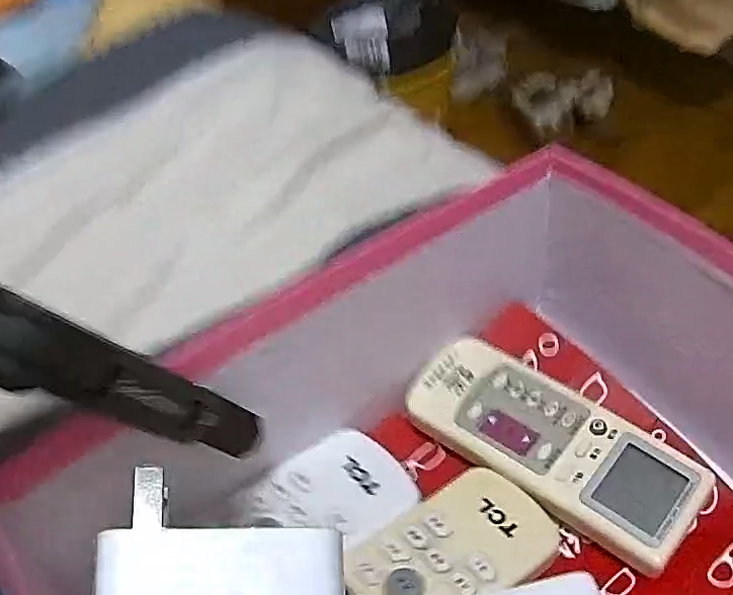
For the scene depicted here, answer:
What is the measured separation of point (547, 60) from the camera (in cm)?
155.2

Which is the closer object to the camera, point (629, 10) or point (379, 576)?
point (379, 576)

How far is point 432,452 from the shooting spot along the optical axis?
0.332 m

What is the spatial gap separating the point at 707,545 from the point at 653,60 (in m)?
1.525

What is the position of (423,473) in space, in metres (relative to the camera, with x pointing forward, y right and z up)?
(0.323, 0.026, -0.075)

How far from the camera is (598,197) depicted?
0.332m

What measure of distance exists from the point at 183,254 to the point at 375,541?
24.5 centimetres

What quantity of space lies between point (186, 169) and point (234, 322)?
284 millimetres

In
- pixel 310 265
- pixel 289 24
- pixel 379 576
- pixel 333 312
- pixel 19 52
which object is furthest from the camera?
pixel 289 24

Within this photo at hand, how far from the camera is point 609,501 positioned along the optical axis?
289 millimetres

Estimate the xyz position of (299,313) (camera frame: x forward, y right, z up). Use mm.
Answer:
(303, -27, -6)

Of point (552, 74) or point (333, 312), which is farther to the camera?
point (552, 74)

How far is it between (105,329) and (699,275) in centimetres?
31.4

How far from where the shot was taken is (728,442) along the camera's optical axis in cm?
31.5

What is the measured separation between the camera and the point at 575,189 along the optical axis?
34.2 centimetres

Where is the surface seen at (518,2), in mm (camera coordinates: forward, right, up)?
(1713, 386, 717)

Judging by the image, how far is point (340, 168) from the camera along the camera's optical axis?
0.528 meters

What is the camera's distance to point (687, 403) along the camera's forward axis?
0.330m

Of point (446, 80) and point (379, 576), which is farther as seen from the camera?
point (446, 80)

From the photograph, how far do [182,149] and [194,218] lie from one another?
97mm

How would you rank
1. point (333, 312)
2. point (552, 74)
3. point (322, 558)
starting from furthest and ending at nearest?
point (552, 74) > point (333, 312) > point (322, 558)

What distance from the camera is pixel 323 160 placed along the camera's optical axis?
1.764 ft

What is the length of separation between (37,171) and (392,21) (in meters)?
0.602
